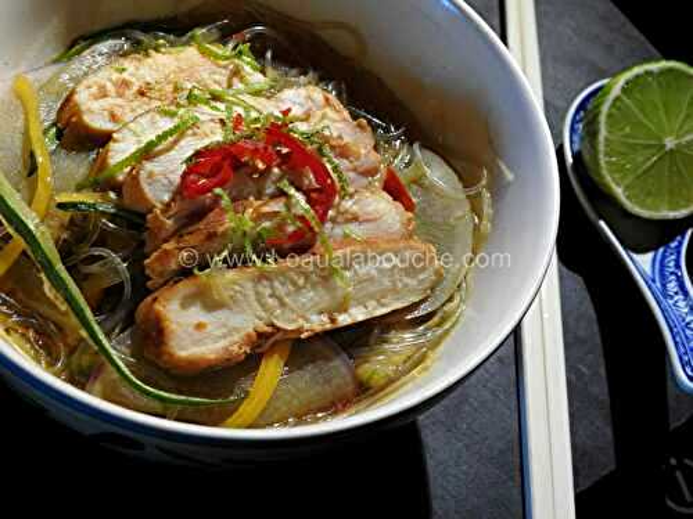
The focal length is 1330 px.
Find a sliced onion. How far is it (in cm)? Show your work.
Pixel: (286, 406)
Endpoints: (92, 392), (355, 378)
Span in pixels = √((355 - 92)² + (392 - 378)²) = 263 px
Physical span ≈ 7.6 cm
Distance from the camera = focal length × physical span / span in pixels = 1330 × 7.6 / 263 = 38.4 cm
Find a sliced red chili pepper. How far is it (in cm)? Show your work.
Pixel: (309, 164)
Endpoints: (275, 123), (331, 206)
Span in pixels = √((331 - 275)² + (206 - 123)²) = 100 px
Physical span ≈ 3.0 cm
Distance from the camera = focal length × physical span / span in pixels = 1330 × 3.0 / 100 = 39.9 cm
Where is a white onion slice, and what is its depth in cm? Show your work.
Pixel: (441, 222)
Endpoints: (431, 151), (449, 298)
Span in pixels = √((449 - 431)² + (298 - 151)²) = 148 px
Physical span ≈ 4.8 cm
Distance from the camera = focal length × physical span / span in pixels = 1330 × 4.8 / 148 = 43.1 cm
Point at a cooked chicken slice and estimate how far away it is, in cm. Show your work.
Pixel: (280, 302)
Endpoints: (142, 335), (435, 263)
Span in pixels = √((435 - 142)² + (335 - 263)²) = 302 px
Physical span ≈ 8.7 cm
Distance from the camera = focal length × physical span / span in pixels = 1330 × 8.7 / 302 = 38.3 cm
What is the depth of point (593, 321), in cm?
50.9
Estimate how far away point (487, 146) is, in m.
0.44
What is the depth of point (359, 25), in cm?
45.9
